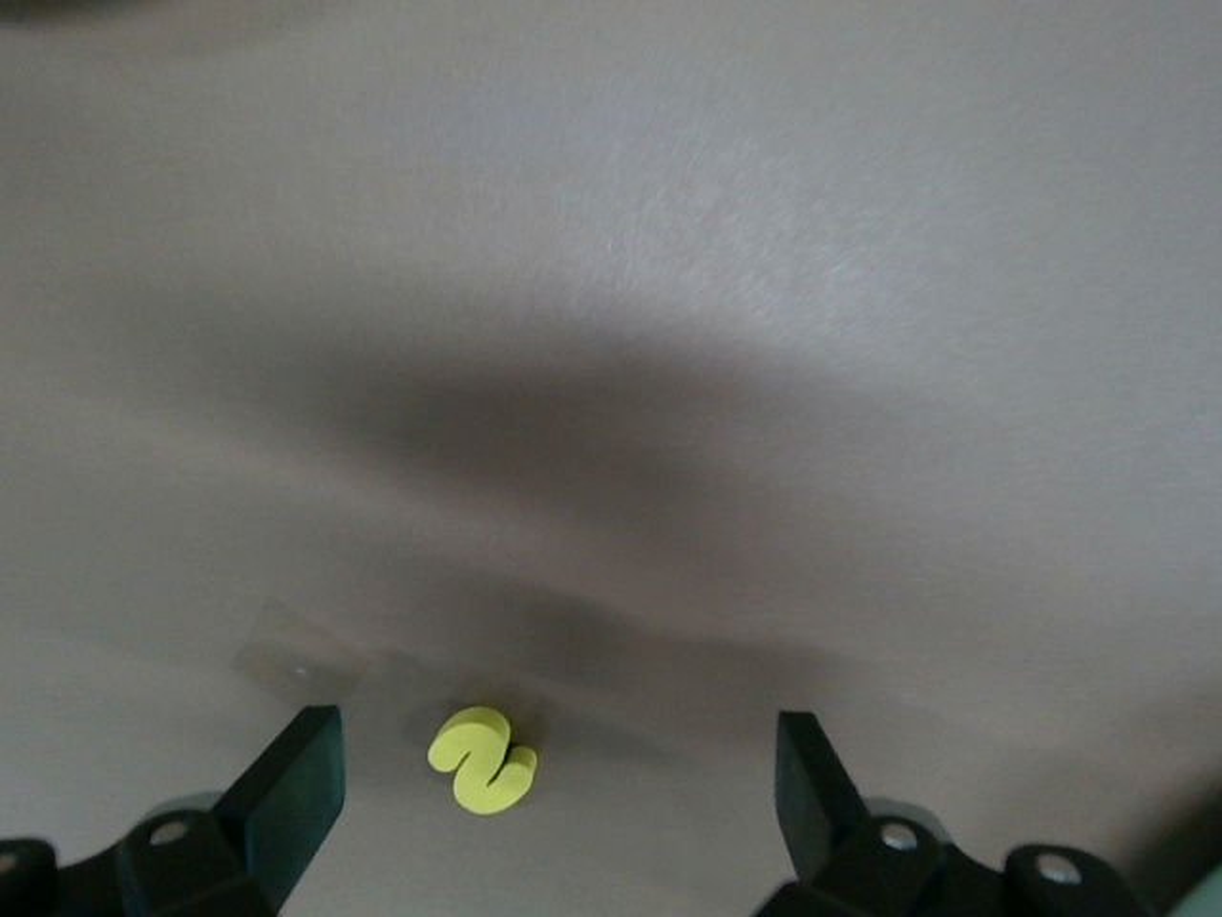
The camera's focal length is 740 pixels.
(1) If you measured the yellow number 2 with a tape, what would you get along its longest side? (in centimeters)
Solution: 2.5 cm
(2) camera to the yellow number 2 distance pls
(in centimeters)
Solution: 17.3 cm
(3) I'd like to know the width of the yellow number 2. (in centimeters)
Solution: 1.8 cm
